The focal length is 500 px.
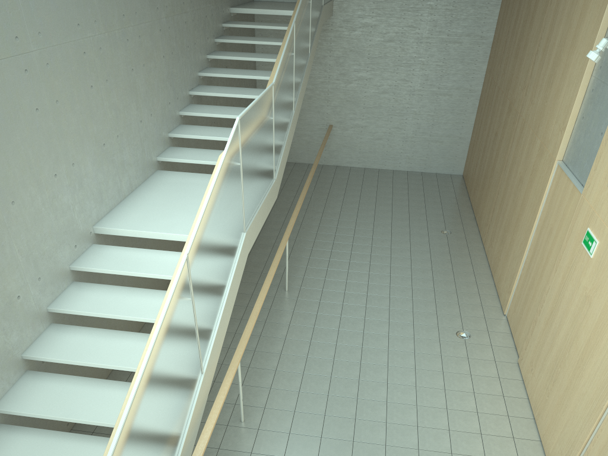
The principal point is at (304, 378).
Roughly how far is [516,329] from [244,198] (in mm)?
3811

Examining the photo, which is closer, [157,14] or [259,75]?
[157,14]

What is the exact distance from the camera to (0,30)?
3.55 metres

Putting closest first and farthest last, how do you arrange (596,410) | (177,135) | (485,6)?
(596,410) → (177,135) → (485,6)

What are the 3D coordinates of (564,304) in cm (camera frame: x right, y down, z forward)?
(254, -73, 491)

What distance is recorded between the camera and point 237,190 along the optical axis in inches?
174

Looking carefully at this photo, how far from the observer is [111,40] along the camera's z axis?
4.99 m

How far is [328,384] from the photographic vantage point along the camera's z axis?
18.7 ft

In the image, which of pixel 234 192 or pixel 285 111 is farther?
pixel 285 111

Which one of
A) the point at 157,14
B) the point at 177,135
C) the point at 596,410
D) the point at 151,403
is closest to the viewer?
the point at 151,403

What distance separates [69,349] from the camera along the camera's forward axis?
425cm

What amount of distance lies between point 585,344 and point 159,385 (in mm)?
3574

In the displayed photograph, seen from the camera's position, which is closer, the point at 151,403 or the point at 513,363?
the point at 151,403

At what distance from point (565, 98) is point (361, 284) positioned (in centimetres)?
326

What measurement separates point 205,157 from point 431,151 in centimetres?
668

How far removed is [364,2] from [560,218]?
7.18 metres

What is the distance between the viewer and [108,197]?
5265mm

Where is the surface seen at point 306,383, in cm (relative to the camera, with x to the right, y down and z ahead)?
(2, 5, 570)

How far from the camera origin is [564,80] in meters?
5.62

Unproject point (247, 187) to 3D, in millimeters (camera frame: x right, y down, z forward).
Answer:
(-534, -1818, 4800)

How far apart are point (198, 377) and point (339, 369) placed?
7.73 feet

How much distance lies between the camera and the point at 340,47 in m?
10.2

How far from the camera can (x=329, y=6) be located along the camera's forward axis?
918cm
